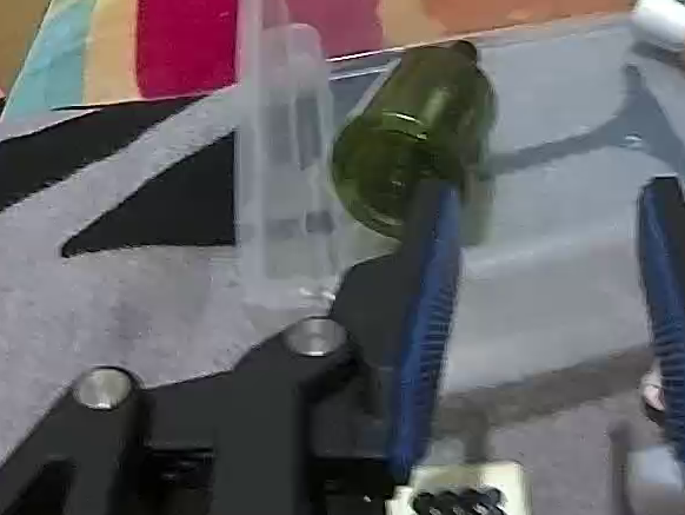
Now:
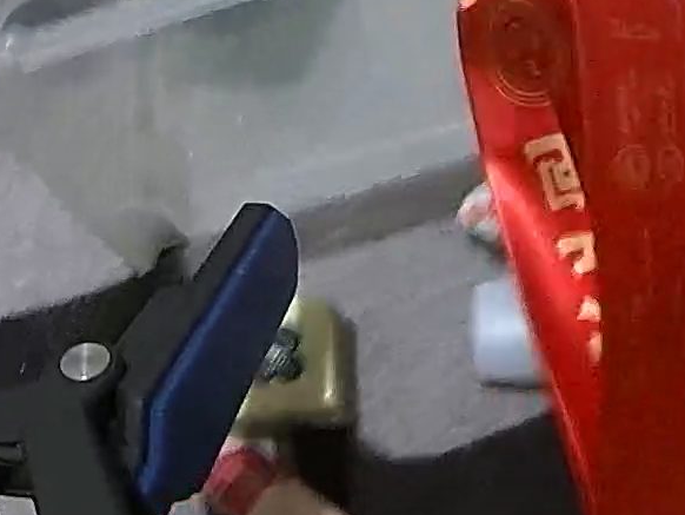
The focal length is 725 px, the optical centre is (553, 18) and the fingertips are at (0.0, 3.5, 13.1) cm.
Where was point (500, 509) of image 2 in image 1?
out of view
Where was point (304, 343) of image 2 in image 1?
[505, 502]
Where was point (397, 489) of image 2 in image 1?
out of view
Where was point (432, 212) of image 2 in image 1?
[591, 394]
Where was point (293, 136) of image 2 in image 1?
[473, 327]
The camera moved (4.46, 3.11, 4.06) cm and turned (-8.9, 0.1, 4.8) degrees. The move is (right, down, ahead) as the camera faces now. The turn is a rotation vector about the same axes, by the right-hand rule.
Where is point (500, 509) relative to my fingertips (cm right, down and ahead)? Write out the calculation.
Match in image 1: out of view, so can't triangulate
Depth by eye ≈ 11.3 cm
Right of the camera ≈ -1.0 cm
Down from the camera ≈ 9.2 cm
From the fingertips = (right, down, depth) - fingertips = (-1.0, 9.2, 11.3) - (0.0, 3.5, 13.1) = (-1.0, 5.7, -1.8) cm
Would the fingertips close on that exact spot? no
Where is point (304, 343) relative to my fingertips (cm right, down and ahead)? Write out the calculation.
Match in image 1: (505, 502)
Lens distortion: too large to triangulate
Depth by eye ≈ 12.2 cm
Right of the camera ≈ -4.7 cm
Down from the camera ≈ 6.2 cm
From the fingertips = (right, down, depth) - fingertips = (-4.7, 6.2, 12.2) - (0.0, 3.5, 13.1) = (-4.7, 2.7, -0.9) cm
Would the fingertips close on that exact spot? no
